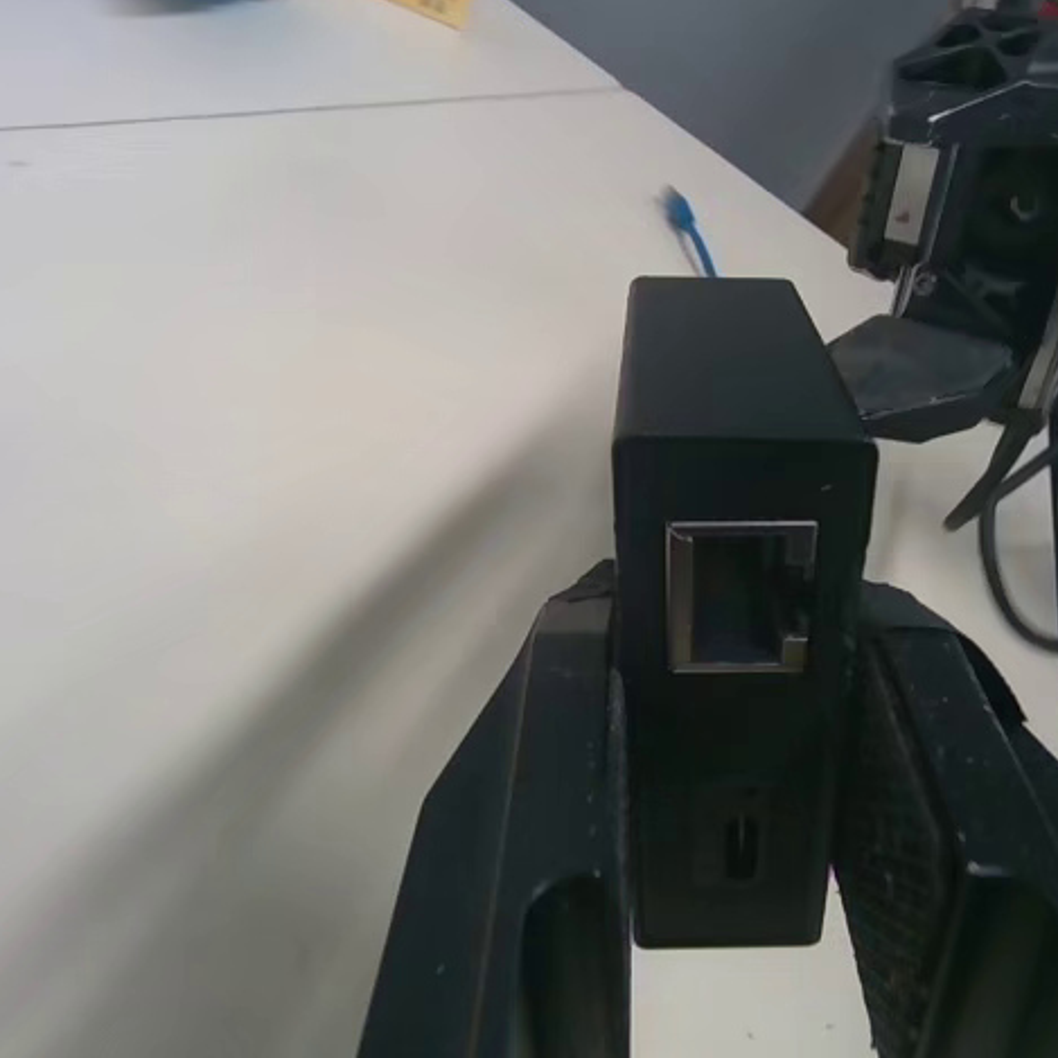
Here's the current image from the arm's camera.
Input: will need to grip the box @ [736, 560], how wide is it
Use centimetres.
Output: 1.9
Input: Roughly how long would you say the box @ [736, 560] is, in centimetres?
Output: 7.4
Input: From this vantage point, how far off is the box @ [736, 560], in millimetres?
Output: 71
